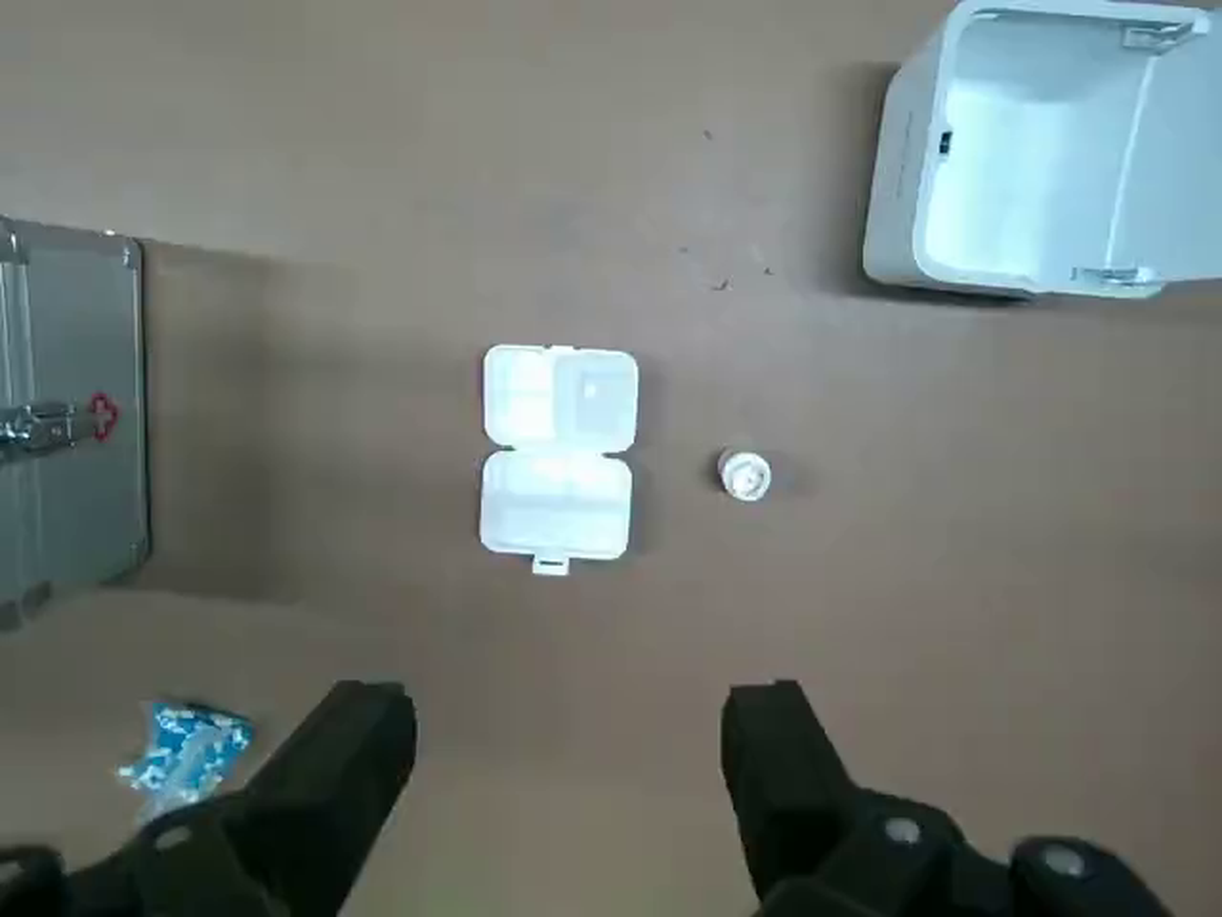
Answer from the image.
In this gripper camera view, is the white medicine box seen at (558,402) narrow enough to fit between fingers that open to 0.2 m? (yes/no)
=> yes
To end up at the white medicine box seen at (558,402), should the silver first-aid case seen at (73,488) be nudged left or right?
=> right
